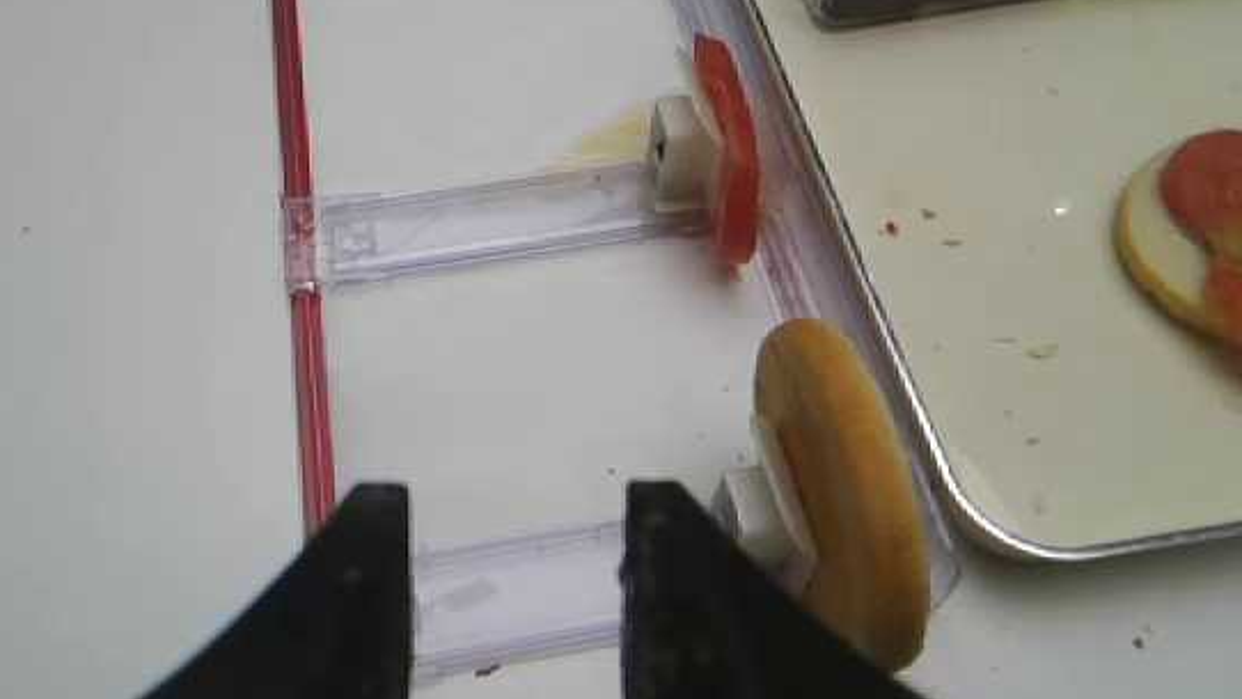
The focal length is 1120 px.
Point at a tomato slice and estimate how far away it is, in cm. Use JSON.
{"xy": [727, 184], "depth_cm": 35.7}
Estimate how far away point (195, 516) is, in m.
0.352
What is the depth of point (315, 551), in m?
0.099
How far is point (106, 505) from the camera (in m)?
0.356
